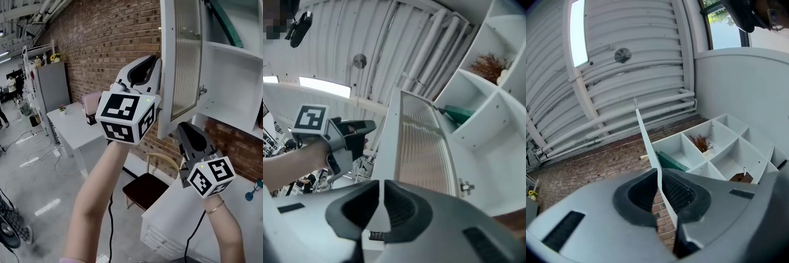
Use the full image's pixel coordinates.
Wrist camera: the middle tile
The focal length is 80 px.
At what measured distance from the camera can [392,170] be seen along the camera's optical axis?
169mm

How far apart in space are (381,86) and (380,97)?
23.6 centimetres

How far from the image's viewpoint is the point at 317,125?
10.9 cm

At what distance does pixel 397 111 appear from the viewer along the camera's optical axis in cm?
32.6

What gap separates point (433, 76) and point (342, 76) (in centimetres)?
154.0

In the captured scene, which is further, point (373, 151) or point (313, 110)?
point (373, 151)

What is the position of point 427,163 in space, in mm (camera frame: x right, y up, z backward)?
(91, -86, -219)

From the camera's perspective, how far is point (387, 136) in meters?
0.228

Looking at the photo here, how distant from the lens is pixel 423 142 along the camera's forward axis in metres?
0.267

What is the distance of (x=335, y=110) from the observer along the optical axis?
74.57 inches

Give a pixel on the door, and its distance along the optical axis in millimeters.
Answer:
(418, 144), 251 millimeters

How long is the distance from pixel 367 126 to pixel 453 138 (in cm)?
38.0

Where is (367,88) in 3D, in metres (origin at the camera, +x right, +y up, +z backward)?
(-0.498, 0.844, -1.481)

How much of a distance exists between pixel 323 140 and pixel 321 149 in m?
0.028

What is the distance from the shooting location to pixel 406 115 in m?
0.329

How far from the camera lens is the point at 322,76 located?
1.241 metres

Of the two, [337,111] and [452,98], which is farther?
[337,111]

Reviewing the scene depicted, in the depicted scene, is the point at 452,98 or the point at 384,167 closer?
the point at 384,167
